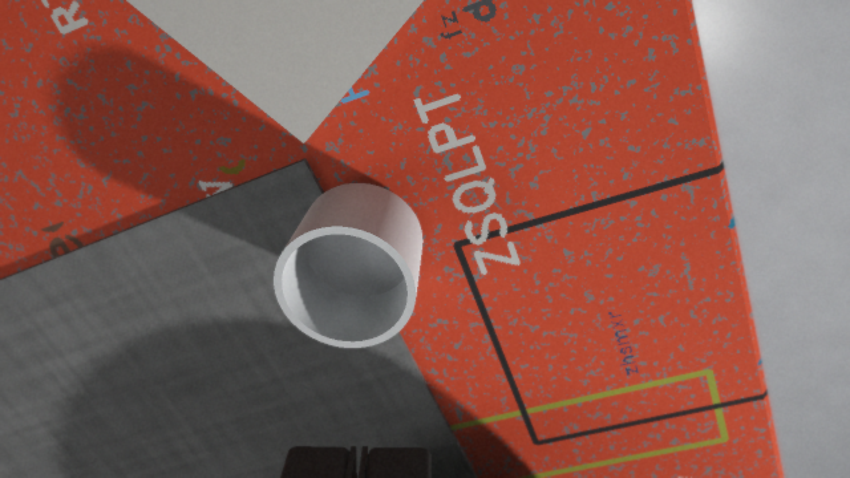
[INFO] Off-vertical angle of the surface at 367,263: 90°
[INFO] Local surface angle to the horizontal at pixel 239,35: 0°
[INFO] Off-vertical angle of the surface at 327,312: 2°
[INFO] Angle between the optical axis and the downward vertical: 29°
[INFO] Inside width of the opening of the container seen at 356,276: 32 millimeters
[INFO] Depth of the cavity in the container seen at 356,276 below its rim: 21 millimeters
